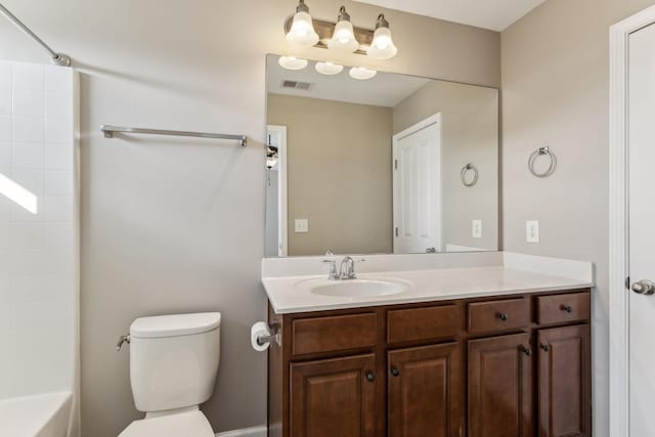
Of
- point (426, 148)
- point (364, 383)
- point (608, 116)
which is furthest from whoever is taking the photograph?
point (426, 148)

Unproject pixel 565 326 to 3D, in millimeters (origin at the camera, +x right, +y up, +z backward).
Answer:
(1151, -525, -1559)

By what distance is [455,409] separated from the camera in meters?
1.37

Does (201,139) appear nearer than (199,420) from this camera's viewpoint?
No

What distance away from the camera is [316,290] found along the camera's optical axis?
5.15ft

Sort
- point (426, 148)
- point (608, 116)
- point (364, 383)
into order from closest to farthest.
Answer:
point (364, 383) → point (608, 116) → point (426, 148)

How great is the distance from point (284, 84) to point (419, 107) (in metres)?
0.82

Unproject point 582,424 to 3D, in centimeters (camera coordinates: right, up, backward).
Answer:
(125, -100, -157)

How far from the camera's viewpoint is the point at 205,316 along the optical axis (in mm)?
1528

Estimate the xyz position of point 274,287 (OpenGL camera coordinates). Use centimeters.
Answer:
(-25, -32, -152)

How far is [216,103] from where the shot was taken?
1.65 m

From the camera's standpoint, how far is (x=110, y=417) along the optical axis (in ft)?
4.92

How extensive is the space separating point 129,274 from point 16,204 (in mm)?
542

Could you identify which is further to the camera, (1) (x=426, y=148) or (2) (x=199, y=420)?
(1) (x=426, y=148)

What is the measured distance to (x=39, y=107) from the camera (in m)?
1.42

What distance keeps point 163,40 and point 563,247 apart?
2.32 metres

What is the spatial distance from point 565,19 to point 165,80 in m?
2.11

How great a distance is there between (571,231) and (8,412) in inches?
105

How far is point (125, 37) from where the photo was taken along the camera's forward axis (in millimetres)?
1534

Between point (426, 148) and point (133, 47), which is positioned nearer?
point (133, 47)

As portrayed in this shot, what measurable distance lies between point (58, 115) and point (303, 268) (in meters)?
1.33

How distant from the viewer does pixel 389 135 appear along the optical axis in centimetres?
192

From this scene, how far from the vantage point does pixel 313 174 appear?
1809 millimetres
